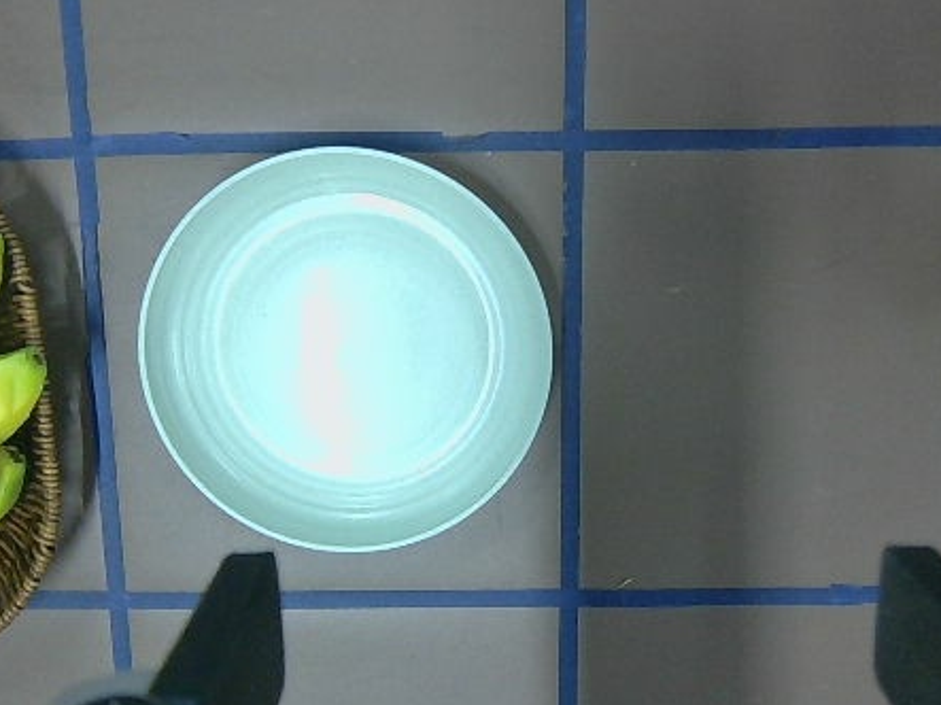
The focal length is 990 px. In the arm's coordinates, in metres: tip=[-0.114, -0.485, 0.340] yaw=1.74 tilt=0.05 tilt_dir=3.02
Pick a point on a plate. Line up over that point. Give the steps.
Plate: at (349, 345)
Spot straight below the gripper: (535, 308)
Offset right in the image ~ -0.093 m
Offset up in the image ~ -0.020 m
Image right, in the arm's axes = (cos(yaw), sin(yaw)) = (cos(1.74), sin(1.74)) = (-0.168, 0.986)
Image up, in the arm's axes = (-sin(yaw), cos(yaw)) = (-0.986, -0.168)
Move = offset right * image right + offset up * image up = -0.093 * (-0.168, 0.986) + (-0.020) * (-0.986, -0.168) = (0.035, -0.088) m
Goal = tip + move = (-0.114, -0.485) + (0.035, -0.088) = (-0.079, -0.573) m
Distance to move = sqrt(0.035**2 + (-0.088)**2) = 0.095 m
Lined up to begin with (within 0.02 m)? 0.095 >= 0.02, so no
